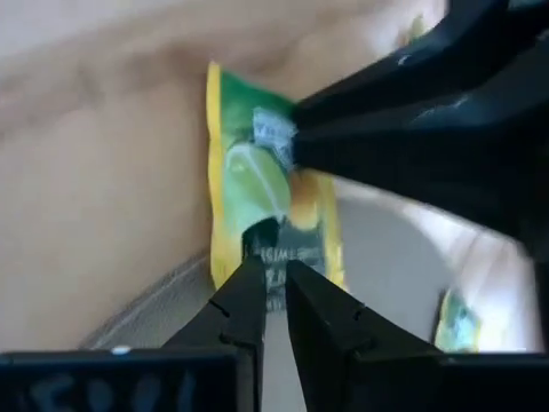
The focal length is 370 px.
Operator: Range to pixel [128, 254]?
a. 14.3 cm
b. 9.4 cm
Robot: b. 9.4 cm
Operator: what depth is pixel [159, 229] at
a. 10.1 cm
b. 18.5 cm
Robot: a. 10.1 cm
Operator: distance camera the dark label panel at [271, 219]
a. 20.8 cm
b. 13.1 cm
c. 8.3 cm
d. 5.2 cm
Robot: b. 13.1 cm
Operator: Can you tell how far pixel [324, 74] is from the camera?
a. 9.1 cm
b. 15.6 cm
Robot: b. 15.6 cm
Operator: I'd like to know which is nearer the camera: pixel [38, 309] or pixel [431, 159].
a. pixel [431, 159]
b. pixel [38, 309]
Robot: b. pixel [38, 309]
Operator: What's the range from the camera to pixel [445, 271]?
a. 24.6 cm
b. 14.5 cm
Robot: a. 24.6 cm
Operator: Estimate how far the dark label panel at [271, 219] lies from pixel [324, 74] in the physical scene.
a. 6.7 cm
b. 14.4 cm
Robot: a. 6.7 cm
